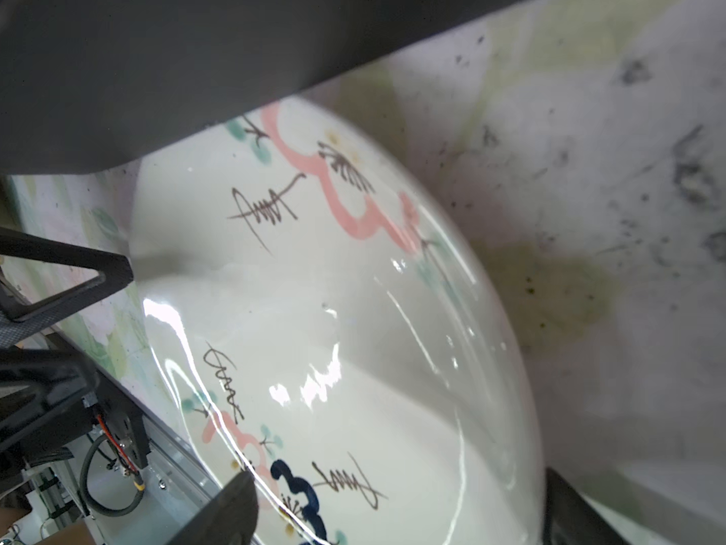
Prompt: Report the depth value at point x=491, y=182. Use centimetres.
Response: about 8.5 centimetres

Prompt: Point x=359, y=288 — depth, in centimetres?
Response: about 10.9 centimetres

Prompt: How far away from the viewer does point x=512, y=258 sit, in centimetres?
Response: about 8.6 centimetres

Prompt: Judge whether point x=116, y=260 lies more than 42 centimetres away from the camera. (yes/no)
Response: no

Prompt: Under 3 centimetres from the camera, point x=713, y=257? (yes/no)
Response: no

